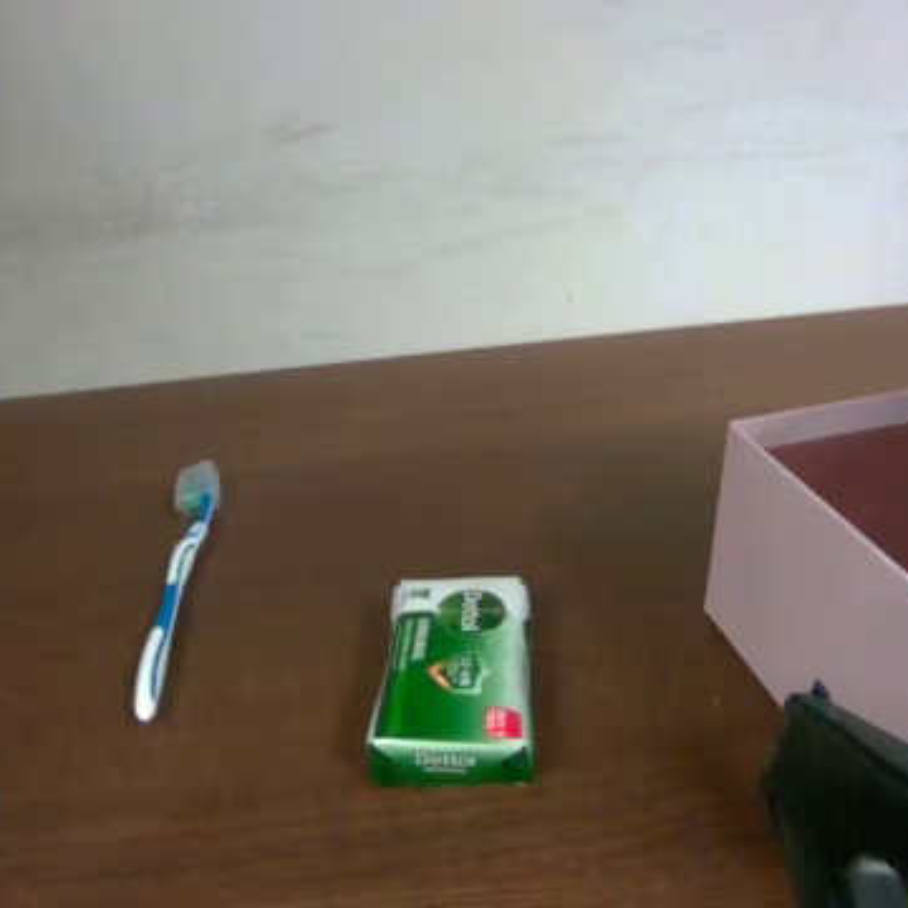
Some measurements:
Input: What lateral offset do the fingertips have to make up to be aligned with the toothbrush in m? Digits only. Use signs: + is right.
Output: -0.105
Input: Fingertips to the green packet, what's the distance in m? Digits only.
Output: 0.195
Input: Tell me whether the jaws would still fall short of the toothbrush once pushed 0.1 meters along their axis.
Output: Yes
